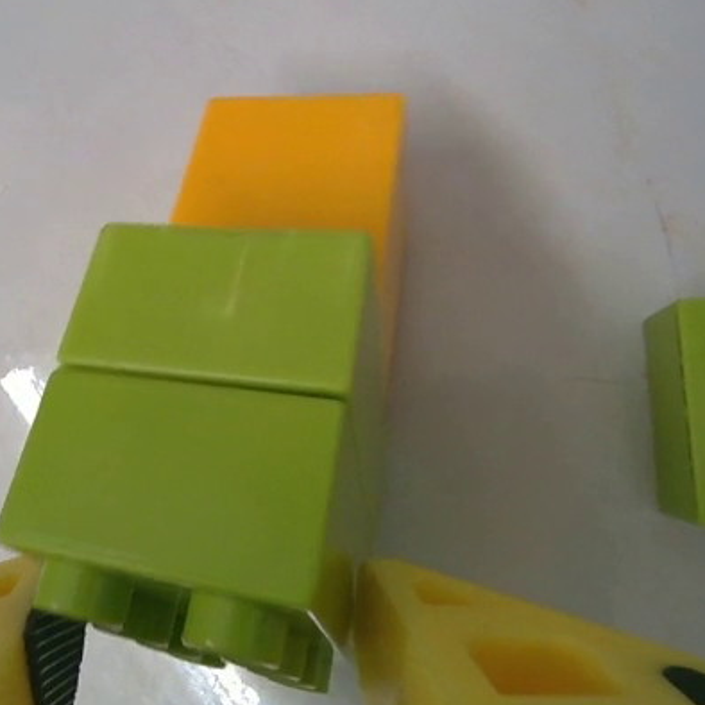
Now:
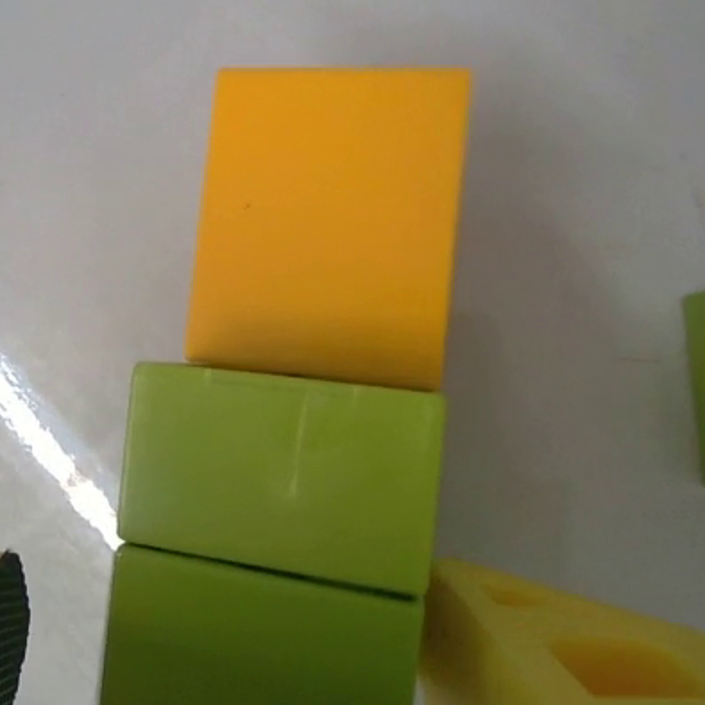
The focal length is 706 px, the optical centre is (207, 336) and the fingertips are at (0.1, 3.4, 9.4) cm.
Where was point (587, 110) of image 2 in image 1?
[558, 133]
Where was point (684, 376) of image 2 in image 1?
[644, 400]
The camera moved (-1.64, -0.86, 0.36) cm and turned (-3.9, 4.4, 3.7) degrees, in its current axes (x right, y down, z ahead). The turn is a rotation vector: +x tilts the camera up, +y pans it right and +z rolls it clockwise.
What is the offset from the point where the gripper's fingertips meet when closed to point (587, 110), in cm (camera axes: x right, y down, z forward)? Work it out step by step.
Match in image 1: (558, 133)
Lens distortion: small
With the camera's turn undone = (558, 133) rotated by (3.9, -4.4, -3.7) degrees = (485, 67)
Shift in x = 485 − 587 = -102 px
Pixels from centre = 485 − 207 = 278 px
Depth = (focal length × move right − pixels from centre × move ahead) / shift = (706 × (-1.64) − 278 × 0.36) / (-102) = (-1157.84 − 100.08) / (-102) = -1257.92 / (-102) = 12.3 cm
Right of the camera = (x − centre x) × depth / focal length = (587 − 207) × 12.3 / 706 = 6.6 cm
Down from the camera = (y − centre y) × depth / focal length = (110 − 336) × 12.3 / 706 = -3.9 cm
From the fingertips = (right, down, depth) − fingertips = (6.6, -3.9, 12.3) − (0.1, 3.4, 9.4) = (6.5, -7.3, 2.9) cm
Between the fingers? no
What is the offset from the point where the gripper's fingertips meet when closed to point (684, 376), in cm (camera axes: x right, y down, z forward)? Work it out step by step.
Match in image 1: (644, 400)
Lens distortion: small
With the camera's turn undone = (644, 400) rotated by (3.9, -4.4, -3.7) degrees = (573, 325)
Shift in x = 573 − 684 = -111 px
Pixels from centre = 573 − 207 = 366 px
Depth = (focal length × move right − pixels from centre × move ahead) / shift = (706 × (-1.64) − 366 × 0.36) / (-111) = (-1157.84 − 131.76) / (-111) = -1289.6 / (-111) = 11.6 cm
Right of the camera = (x − centre x) × depth / focal length = (684 − 207) × 11.6 / 706 = 7.8 cm
Down from the camera = (y − centre y) × depth / focal length = (376 − 336) × 11.6 / 706 = 0.7 cm
From the fingertips = (right, down, depth) − fingertips = (7.8, 0.7, 11.6) − (0.1, 3.4, 9.4) = (7.7, -2.7, 2.2) cm
Between the fingers? no
